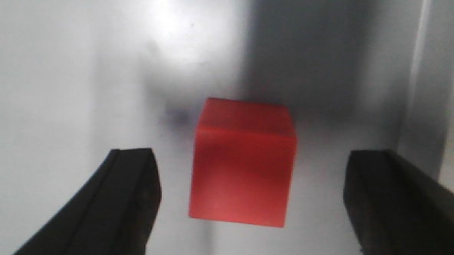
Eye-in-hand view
sideways and up-down gripper shift to the red block: Right 0 millimeters; up 2 millimeters
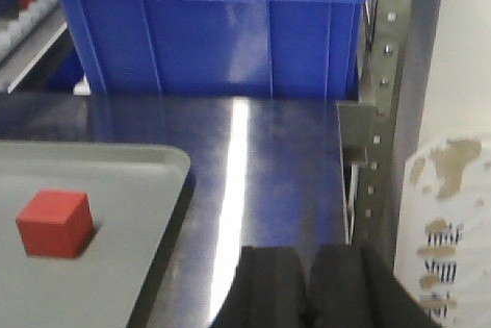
sideways and up-down gripper shift to the tray: Left 160 millimeters; down 151 millimeters
